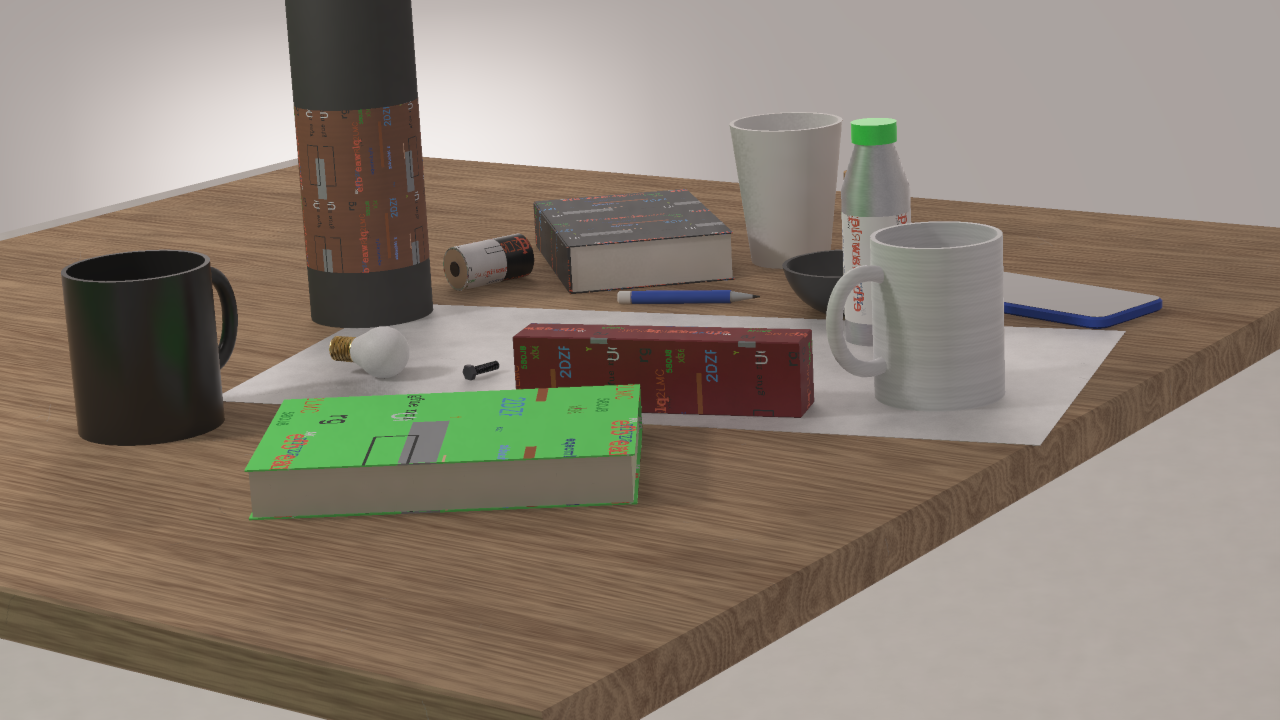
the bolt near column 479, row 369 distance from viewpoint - 1.72 meters
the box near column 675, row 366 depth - 1.61 meters
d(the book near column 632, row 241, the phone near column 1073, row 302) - 0.33 meters
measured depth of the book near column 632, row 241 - 1.94 meters
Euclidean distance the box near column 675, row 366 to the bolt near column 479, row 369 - 0.17 meters
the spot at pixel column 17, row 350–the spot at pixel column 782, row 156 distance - 0.57 meters
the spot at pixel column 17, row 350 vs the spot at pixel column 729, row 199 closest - The spot at pixel column 17, row 350
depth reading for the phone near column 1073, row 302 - 1.81 meters
